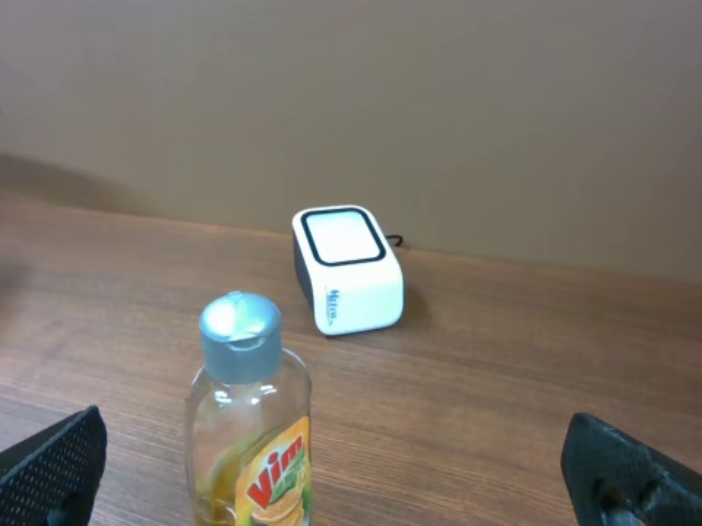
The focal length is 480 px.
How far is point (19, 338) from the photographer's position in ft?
1.419

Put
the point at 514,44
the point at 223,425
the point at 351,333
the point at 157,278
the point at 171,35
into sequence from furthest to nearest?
the point at 171,35 > the point at 157,278 > the point at 514,44 > the point at 351,333 > the point at 223,425

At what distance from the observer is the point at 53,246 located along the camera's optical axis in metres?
0.622

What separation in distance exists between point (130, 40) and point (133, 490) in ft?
1.843

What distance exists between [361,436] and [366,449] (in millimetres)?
13

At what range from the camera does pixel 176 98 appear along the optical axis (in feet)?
2.074

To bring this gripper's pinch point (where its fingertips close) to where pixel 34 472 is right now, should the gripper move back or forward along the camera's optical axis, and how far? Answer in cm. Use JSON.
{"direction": "back", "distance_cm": 2.4}

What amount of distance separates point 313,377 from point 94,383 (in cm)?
18.1

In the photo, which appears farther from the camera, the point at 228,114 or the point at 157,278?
the point at 228,114

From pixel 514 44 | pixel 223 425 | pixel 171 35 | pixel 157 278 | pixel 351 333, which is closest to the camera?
pixel 223 425

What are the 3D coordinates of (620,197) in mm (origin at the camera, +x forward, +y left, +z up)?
(551, -309, 75)

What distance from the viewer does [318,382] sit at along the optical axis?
1.290ft

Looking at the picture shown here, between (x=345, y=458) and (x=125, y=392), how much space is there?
0.186 metres

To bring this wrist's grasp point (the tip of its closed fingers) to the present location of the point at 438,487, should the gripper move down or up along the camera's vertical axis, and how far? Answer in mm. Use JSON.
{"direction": "down", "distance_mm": 109}

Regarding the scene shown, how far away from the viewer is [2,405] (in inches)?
13.92

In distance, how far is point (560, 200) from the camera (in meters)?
0.569

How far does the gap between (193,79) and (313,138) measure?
0.178 metres

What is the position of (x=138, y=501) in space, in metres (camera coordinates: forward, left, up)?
(0.285, 0.131, -0.147)

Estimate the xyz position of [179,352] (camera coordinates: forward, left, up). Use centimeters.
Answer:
(42.2, 15.5, -8.1)

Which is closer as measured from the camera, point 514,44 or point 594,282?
point 514,44

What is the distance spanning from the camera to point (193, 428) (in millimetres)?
194

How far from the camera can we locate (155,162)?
686mm

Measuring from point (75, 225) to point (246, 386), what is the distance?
638 millimetres

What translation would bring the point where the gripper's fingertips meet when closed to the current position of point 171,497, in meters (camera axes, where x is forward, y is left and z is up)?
(0.195, 0.108, -0.111)

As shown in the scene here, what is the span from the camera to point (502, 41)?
1.667 feet

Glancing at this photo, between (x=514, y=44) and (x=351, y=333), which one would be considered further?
(x=514, y=44)

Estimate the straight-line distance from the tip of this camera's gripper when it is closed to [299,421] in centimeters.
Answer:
11.3
